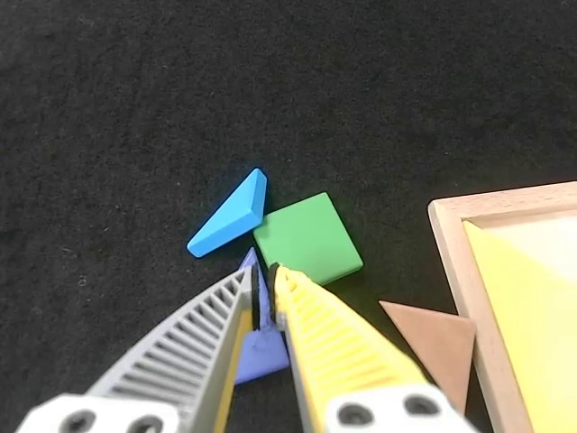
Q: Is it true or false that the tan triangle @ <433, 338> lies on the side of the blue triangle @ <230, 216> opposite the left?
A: true
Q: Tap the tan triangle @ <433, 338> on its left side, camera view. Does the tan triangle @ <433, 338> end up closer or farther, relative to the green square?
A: farther
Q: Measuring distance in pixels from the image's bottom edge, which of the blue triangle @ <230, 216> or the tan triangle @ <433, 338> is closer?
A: the tan triangle
